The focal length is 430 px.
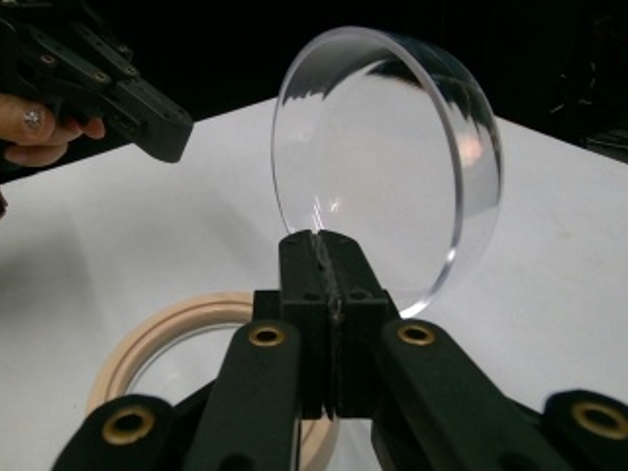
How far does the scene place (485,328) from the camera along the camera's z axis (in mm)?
258

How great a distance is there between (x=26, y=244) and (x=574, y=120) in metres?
1.877

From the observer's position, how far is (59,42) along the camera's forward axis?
0.204 metres

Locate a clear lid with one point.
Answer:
[387,161]

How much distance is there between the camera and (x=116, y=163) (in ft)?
1.413

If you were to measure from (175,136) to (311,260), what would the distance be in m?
0.129

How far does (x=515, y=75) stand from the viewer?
1560 mm

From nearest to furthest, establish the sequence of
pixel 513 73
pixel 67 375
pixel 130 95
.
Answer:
pixel 130 95
pixel 67 375
pixel 513 73

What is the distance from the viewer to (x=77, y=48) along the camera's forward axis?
208 mm

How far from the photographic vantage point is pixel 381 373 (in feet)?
0.231

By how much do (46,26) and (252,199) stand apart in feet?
0.657

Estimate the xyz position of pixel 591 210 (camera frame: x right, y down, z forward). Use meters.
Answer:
(0.210, -0.019, 0.341)

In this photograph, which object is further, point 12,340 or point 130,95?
point 12,340

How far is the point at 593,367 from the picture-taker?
0.238 m

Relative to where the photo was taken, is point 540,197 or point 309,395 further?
point 540,197

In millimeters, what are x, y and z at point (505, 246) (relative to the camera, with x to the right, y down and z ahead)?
(134, 8, 313)

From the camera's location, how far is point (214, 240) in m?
0.331

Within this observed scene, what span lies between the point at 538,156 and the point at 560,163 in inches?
0.76
